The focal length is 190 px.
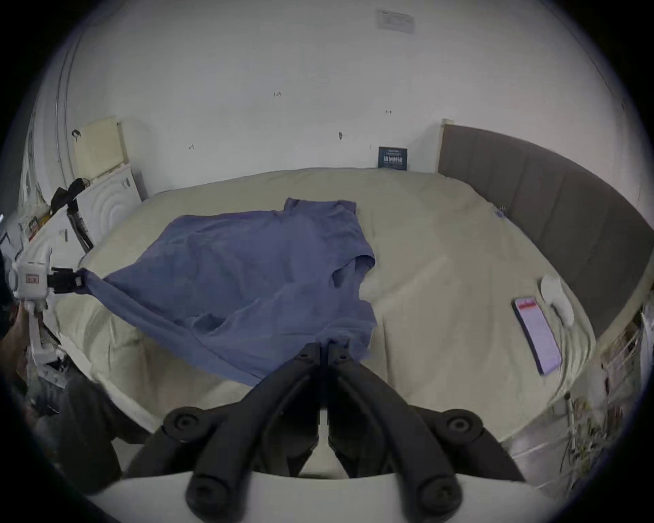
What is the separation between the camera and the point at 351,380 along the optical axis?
71mm

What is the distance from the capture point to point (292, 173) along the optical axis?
3.013ft

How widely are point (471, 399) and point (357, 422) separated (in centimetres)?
23.3

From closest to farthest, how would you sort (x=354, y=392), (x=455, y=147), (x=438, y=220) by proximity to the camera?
(x=354, y=392)
(x=438, y=220)
(x=455, y=147)

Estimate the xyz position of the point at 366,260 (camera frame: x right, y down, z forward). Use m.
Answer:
(0.069, -0.002, 0.333)

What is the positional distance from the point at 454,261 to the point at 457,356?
0.203 meters

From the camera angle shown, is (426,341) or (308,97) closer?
(426,341)

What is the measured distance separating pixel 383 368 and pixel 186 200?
106.3 centimetres

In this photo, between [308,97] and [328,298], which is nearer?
[328,298]

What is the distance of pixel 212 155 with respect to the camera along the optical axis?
979 millimetres

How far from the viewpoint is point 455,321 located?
0.818 ft

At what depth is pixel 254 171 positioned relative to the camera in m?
1.064

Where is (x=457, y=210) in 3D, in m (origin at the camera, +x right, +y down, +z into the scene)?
(0.399, -0.157, 0.491)

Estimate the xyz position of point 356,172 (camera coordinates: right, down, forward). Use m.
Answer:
(0.145, -0.446, 0.894)

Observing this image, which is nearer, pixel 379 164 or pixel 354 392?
pixel 354 392

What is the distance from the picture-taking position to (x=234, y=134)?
91.3 centimetres

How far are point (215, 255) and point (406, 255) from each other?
37.3 cm

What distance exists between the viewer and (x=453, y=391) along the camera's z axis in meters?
0.176

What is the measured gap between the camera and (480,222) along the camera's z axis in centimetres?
43.4

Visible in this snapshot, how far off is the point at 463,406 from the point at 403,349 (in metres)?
0.119

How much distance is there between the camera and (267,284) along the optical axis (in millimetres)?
289

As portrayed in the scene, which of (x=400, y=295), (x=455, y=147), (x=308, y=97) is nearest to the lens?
(x=400, y=295)

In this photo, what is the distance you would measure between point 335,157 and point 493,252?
3.126 feet
